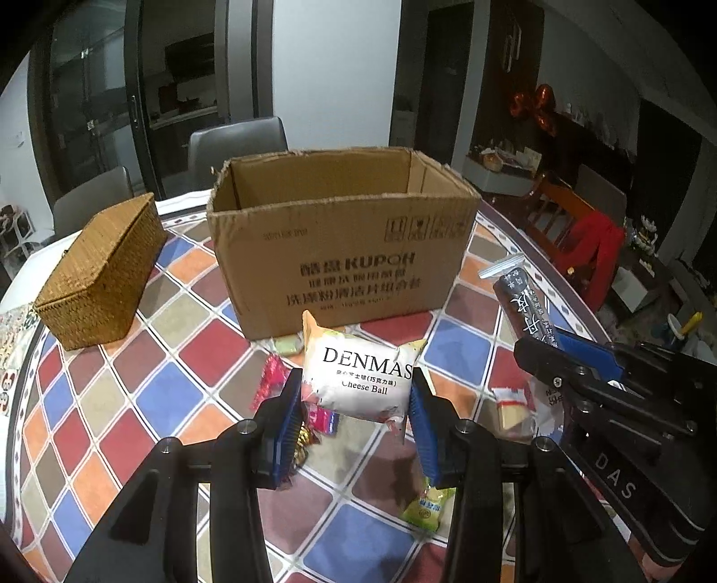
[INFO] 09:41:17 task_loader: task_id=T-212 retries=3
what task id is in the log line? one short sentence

The task id is T-212.

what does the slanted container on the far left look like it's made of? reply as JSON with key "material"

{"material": "woven wicker"}

Based on this photo, what's the distance between the small white-and-red packet near x=513, y=406 and the open cardboard box near x=341, y=242? I need it in millimeters.

224 millimetres

Please report how much more distance separates the camera from the chequered tablecloth near x=188, y=404 than from pixel x=298, y=224. I need it in millimeters.

31 millimetres

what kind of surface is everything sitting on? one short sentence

The items are on a table with a multicoloured diamond-check pattern.

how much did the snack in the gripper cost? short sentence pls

I can't tell its price from the photo.

